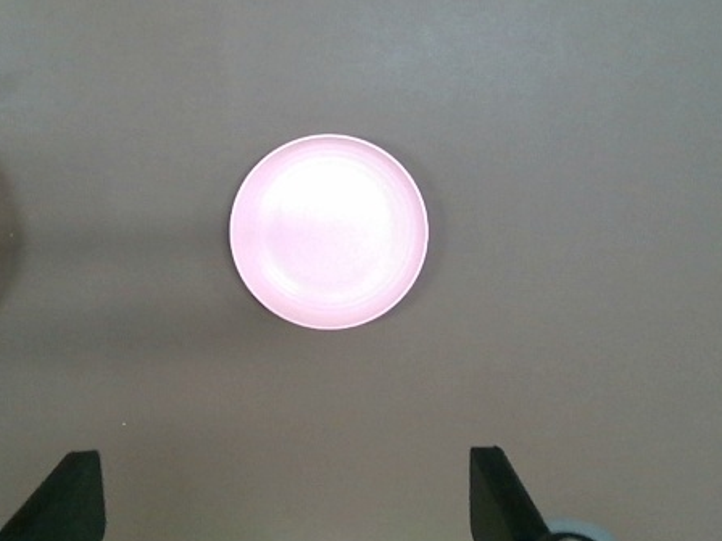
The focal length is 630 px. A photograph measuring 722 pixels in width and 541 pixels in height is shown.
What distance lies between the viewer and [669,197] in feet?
2.106

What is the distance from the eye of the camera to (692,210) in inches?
25.44

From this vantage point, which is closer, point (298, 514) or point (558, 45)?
point (558, 45)

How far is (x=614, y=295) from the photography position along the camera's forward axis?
664 millimetres

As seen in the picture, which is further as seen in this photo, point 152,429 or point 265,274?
point 152,429

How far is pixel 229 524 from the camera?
0.711 meters

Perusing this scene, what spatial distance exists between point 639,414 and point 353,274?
1.139ft

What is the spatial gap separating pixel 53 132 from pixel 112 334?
0.711 feet

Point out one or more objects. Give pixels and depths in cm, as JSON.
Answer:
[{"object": "pink plate", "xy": [327, 231], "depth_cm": 63.0}]

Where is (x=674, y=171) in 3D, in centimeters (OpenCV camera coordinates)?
(31.4, -10.0, 63.6)

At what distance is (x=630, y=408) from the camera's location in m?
0.695

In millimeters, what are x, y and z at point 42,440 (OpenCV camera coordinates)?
(-351, 188, 678)

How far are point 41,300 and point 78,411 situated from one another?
12.9cm

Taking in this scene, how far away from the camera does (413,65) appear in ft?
1.974

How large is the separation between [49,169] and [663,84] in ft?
2.031

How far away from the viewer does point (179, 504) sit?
27.70 inches

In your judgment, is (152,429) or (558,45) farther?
(152,429)

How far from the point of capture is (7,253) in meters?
0.628
